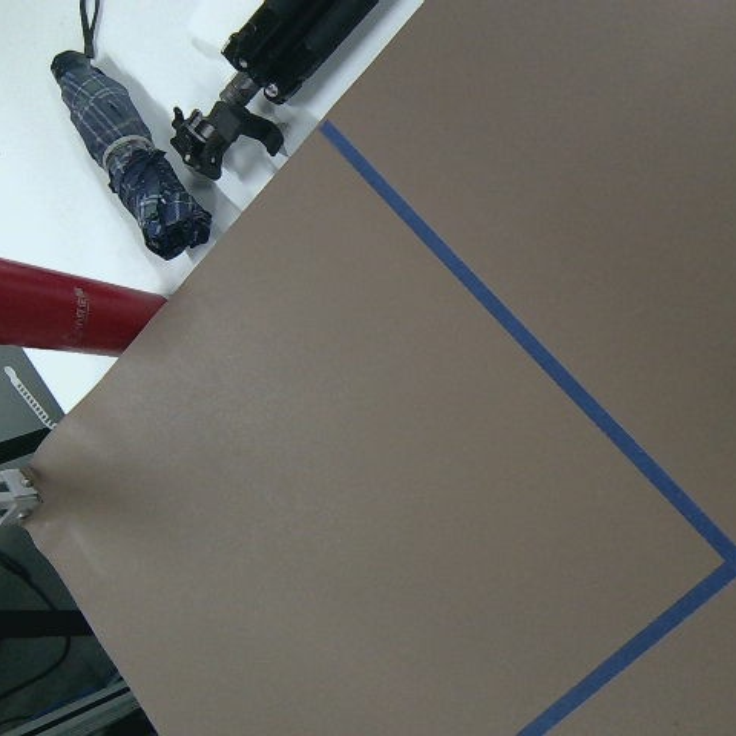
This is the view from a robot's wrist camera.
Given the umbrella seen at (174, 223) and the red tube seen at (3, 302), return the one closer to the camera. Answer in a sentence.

Of the umbrella seen at (174, 223) and the red tube seen at (3, 302), the shallower in depth is the red tube.

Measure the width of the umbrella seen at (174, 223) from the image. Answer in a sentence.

The real width of the umbrella seen at (174, 223) is roughly 5.2 centimetres.

